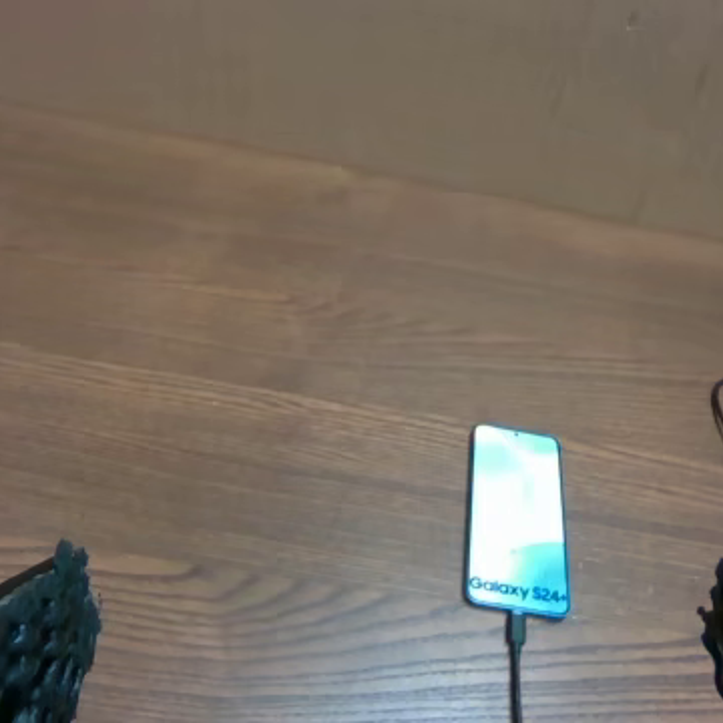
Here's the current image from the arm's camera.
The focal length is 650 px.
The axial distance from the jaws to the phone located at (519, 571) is 28.4 cm.
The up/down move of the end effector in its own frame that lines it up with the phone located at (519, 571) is 26.8 cm down.
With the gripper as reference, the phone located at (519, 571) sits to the right.
